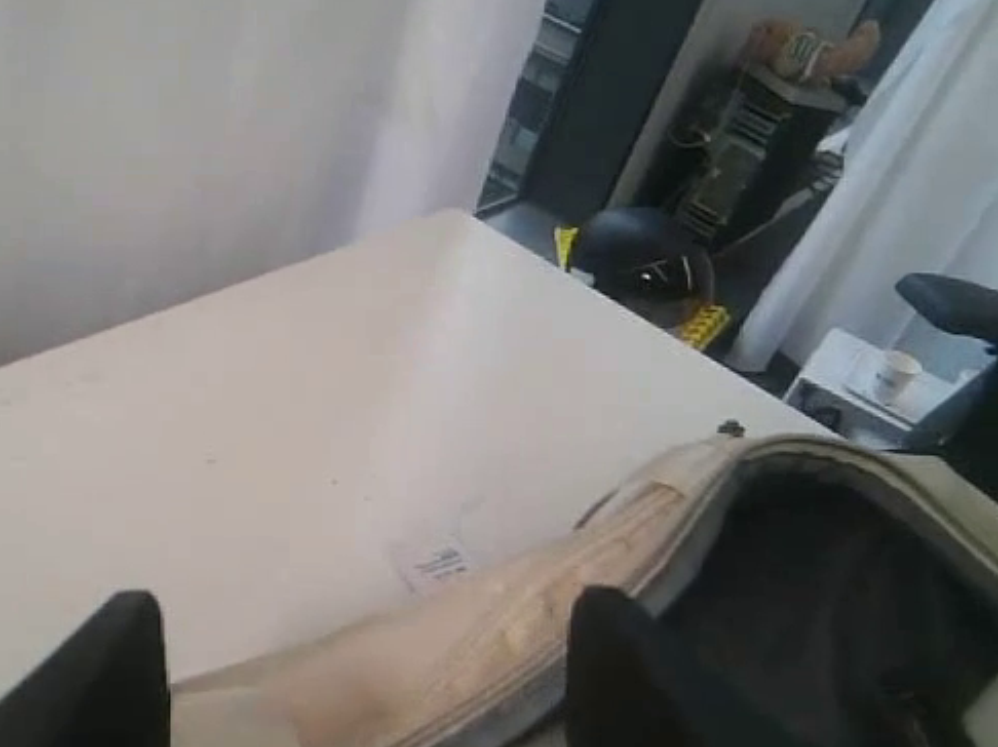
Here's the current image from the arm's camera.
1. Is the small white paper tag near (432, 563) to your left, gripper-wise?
Nope
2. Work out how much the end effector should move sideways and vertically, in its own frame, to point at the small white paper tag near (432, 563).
Right: 42mm and down: 211mm
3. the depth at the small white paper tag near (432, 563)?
~555mm
